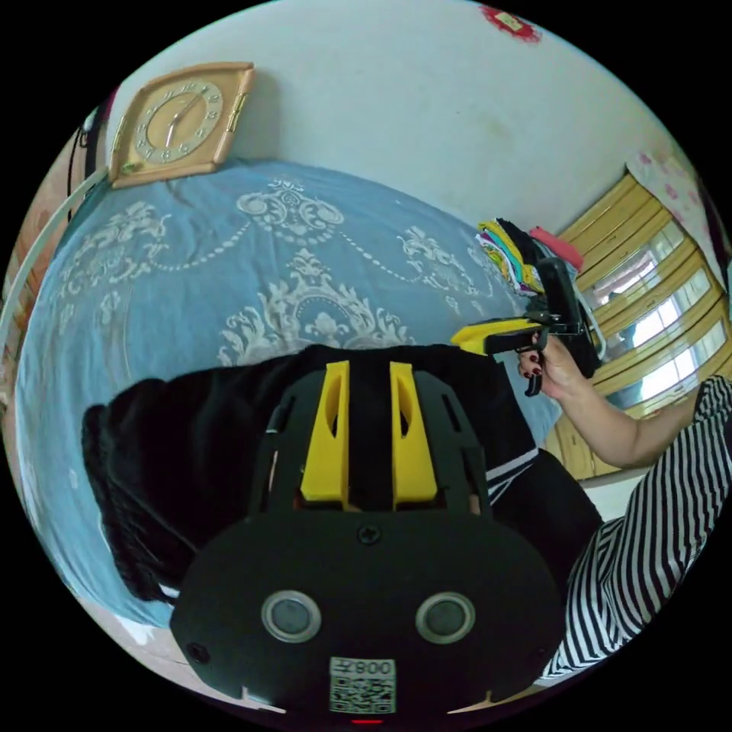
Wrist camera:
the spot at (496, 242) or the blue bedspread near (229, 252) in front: blue bedspread near (229, 252)
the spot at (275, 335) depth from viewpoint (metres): 0.262
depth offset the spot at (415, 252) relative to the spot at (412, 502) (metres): 0.437
